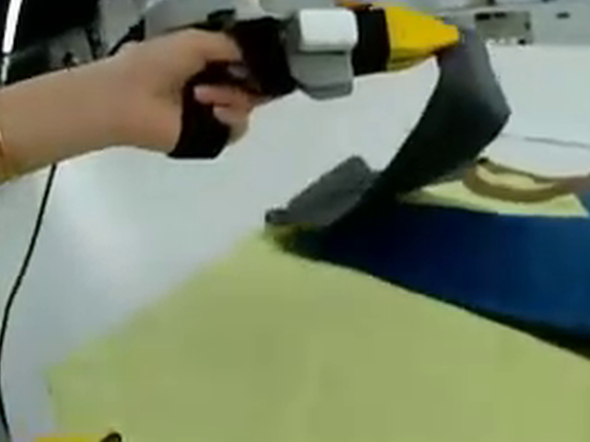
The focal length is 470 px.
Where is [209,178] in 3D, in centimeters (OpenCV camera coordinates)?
(-12.7, -6.2, 69.6)

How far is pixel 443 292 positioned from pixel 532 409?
0.111 m

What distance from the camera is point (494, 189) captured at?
0.393 metres

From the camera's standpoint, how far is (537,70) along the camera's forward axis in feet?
2.484

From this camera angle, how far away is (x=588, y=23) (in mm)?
1878

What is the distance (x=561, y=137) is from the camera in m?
0.464

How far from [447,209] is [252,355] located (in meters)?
0.201

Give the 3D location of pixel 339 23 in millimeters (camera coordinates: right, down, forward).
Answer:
(21, -106, 239)

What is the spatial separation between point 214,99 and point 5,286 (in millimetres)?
503

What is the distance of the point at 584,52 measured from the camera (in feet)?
2.647

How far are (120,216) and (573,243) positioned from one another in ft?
1.929

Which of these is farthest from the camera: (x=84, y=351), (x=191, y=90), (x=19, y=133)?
(x=84, y=351)

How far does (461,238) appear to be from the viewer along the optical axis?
1.121 ft

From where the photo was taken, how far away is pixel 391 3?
111.33 inches

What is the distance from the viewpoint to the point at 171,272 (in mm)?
453

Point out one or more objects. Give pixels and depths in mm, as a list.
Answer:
- blue sleeve [535,265]: 284 mm
- dark grey sleeve [434,131]: 283 mm

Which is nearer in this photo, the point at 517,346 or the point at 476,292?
the point at 517,346

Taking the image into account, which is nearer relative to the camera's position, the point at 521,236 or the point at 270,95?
the point at 270,95
